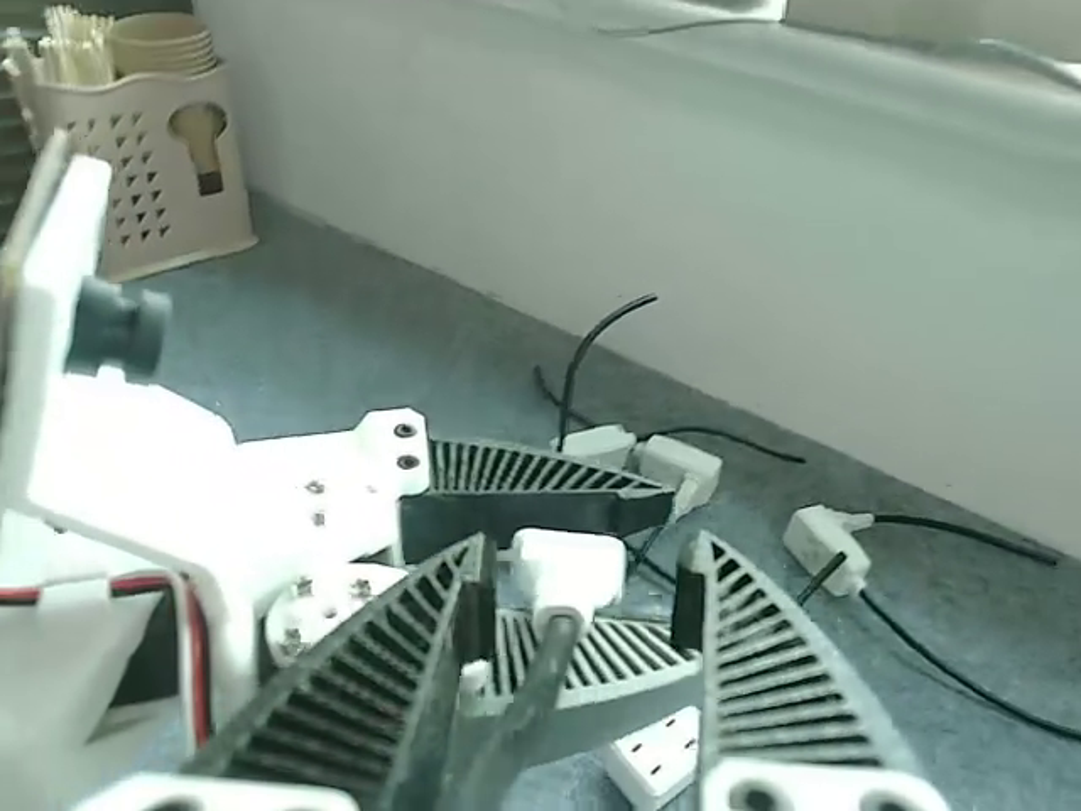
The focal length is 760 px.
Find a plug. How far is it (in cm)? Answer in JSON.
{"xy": [566, 566], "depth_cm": 16.2}
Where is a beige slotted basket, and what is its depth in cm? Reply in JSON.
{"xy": [152, 161], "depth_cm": 60.5}
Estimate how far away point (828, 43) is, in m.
0.42
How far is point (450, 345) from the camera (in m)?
0.57
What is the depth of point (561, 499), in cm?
18.2
